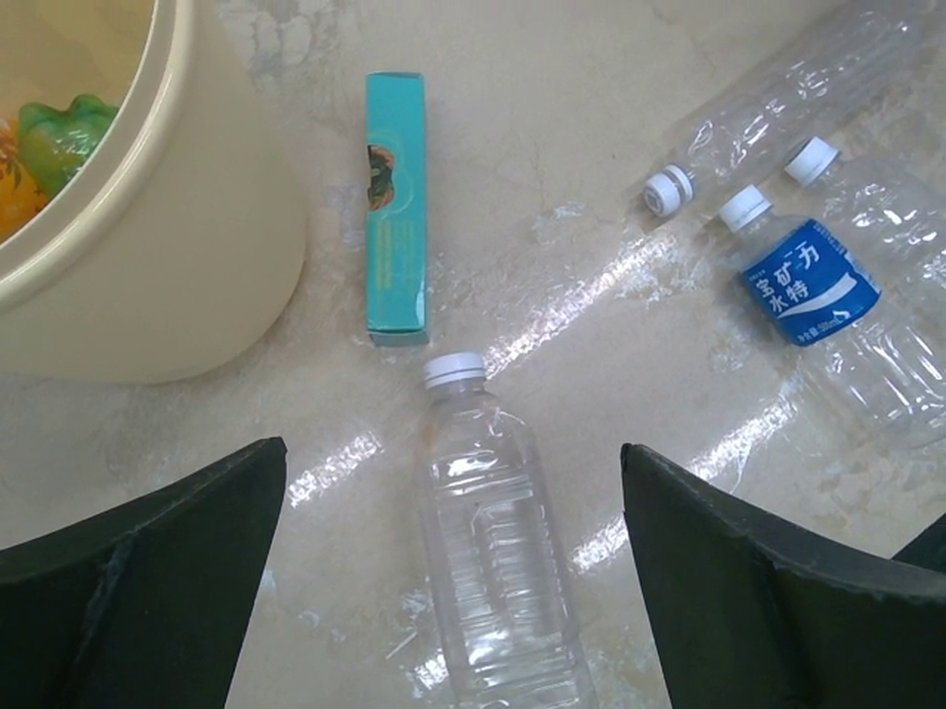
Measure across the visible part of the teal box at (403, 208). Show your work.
Actual size: about 3.7 cm
Edges: (370, 209), (425, 208)
Apparent size = sqrt((425 - 370)^2 + (209 - 208)^2) = 55 px
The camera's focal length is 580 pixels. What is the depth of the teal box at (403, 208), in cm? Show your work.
Depth = focal length * actual size / apparent size = 580 * 3.7 / 55 = 39.0 cm
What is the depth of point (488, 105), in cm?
45.5
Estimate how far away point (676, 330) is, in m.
0.432
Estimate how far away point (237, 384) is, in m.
0.414
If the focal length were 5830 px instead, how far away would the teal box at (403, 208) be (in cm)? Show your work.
Depth = focal length * actual size / apparent size = 5830 * 3.7 / 55 = 392.2 cm
